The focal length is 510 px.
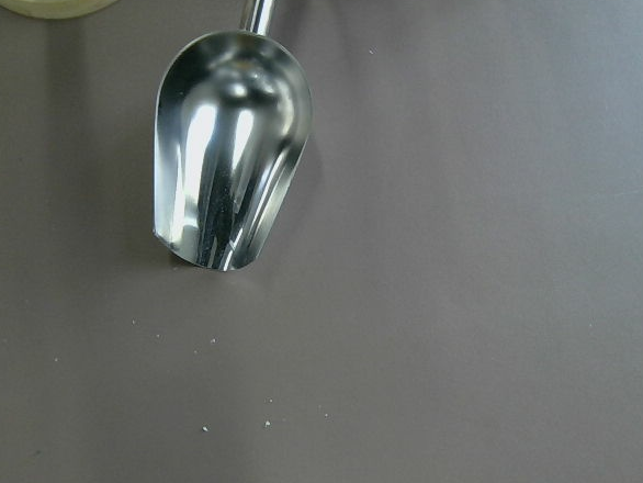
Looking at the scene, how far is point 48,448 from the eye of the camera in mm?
322

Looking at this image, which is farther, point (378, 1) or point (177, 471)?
point (378, 1)

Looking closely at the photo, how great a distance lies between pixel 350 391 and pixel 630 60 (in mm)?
309

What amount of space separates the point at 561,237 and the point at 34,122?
372 mm

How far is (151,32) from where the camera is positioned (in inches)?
14.41

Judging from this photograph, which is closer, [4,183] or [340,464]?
[340,464]

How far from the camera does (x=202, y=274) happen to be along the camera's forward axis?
340mm

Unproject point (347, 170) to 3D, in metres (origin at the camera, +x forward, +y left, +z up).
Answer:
(0.352, -0.018, 0.049)

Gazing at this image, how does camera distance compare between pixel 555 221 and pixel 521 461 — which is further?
pixel 555 221

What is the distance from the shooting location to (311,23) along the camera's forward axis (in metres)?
0.37

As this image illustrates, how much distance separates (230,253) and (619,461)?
28.5cm

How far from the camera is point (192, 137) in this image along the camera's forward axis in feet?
1.07

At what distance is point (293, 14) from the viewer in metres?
0.37

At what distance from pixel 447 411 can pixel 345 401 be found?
0.07 meters

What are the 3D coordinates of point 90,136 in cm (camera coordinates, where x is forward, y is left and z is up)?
(35.4, 16.0, 7.3)

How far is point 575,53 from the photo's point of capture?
14.40 inches

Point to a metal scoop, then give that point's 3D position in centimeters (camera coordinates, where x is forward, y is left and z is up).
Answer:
(232, 148), at (32.9, 5.8, 6.0)

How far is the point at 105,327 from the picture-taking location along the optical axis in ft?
1.09
